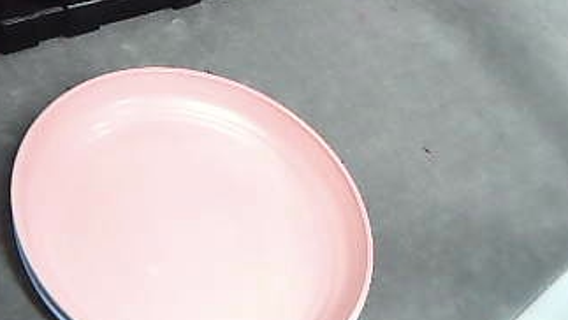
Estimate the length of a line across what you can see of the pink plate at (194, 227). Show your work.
True size: about 20.0 cm
Edge pixels: (13, 181), (372, 270)
Size in the image = sqrt((372 - 13)^2 + (270 - 181)^2) = 370 px
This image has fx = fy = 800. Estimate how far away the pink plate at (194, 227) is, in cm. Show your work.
Distance from the camera = focal length * true size / size in the image = 800 * 20.0 / 370 = 43.2 cm
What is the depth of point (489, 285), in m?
0.535
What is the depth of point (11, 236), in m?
0.422
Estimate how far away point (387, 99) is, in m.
0.604
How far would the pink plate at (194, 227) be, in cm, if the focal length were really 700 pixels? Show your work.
Distance from the camera = focal length * true size / size in the image = 700 * 20.0 / 370 = 37.8 cm
